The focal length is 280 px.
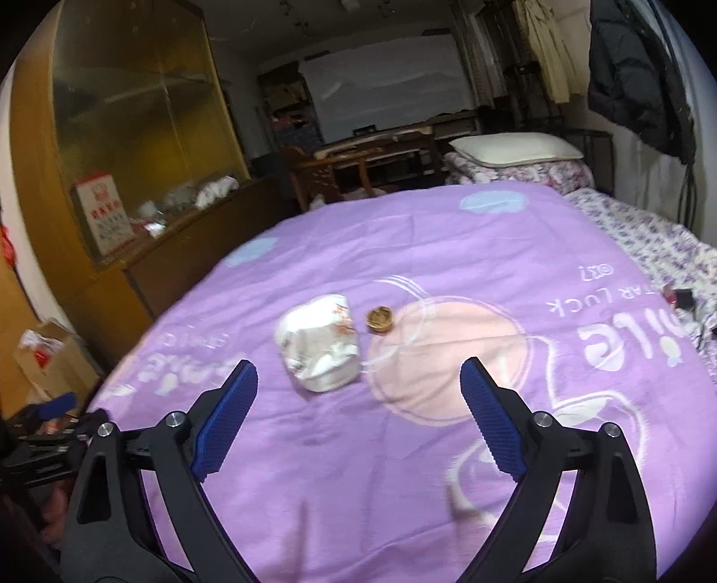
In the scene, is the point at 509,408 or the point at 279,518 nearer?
the point at 509,408

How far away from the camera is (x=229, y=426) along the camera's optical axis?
7.7 centimetres

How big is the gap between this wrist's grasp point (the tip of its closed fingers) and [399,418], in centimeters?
10.1

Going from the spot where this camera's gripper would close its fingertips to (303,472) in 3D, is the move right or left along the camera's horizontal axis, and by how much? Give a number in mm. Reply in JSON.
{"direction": "left", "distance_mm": 45}

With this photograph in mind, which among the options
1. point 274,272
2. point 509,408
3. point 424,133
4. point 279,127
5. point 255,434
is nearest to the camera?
point 509,408

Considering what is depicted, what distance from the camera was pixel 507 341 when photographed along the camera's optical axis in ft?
0.741

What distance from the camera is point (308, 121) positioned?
295.9 centimetres

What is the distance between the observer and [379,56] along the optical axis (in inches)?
95.25

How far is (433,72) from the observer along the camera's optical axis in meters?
2.449

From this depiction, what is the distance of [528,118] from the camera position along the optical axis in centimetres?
149.3

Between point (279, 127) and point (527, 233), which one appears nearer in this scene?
point (527, 233)

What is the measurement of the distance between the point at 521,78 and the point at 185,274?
2411mm

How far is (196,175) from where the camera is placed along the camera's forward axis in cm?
131.1

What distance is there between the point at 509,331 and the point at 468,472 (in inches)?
5.60

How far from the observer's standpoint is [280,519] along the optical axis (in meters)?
0.141

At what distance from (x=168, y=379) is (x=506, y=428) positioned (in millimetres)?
411

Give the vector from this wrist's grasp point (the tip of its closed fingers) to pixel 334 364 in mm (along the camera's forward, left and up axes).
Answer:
(100, 22, -29)

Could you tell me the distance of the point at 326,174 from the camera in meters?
1.189

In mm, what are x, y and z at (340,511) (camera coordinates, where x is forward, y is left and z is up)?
(141, 13, -152)

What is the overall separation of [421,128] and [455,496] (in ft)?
6.548

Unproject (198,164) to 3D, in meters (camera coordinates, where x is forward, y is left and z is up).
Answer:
(1.375, 0.999, 0.756)

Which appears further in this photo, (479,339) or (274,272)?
(274,272)

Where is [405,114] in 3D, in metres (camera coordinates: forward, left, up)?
(2.746, -0.530, 2.013)

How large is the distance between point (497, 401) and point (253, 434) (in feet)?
0.732

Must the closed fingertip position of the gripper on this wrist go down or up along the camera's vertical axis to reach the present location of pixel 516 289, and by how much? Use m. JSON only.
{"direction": "up", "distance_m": 0.034}

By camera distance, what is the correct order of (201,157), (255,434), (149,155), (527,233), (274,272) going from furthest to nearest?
(201,157), (149,155), (274,272), (527,233), (255,434)

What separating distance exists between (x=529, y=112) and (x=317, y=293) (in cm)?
218.9
